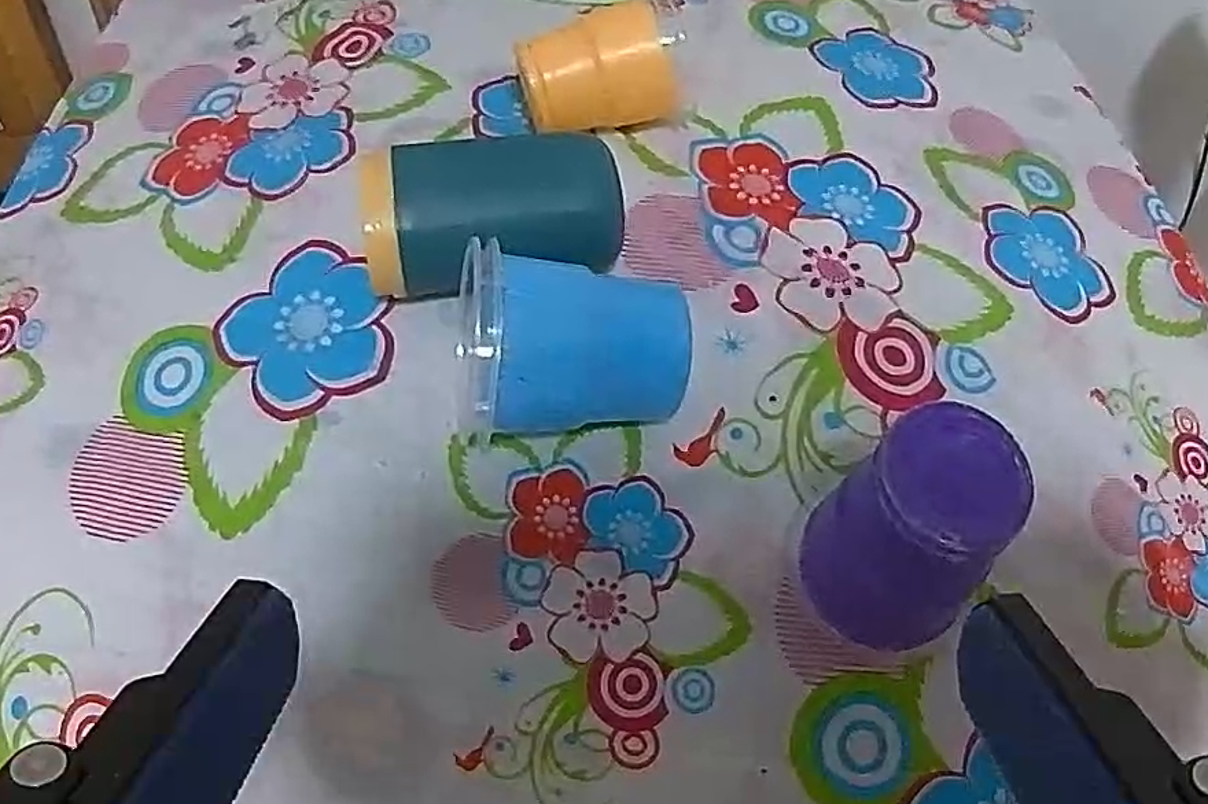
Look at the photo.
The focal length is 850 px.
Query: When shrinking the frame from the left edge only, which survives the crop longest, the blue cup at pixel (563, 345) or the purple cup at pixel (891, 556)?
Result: The purple cup
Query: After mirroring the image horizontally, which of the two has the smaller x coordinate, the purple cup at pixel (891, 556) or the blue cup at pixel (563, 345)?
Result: The purple cup
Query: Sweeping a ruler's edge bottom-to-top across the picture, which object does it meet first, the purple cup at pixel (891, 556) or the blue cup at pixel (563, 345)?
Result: The purple cup
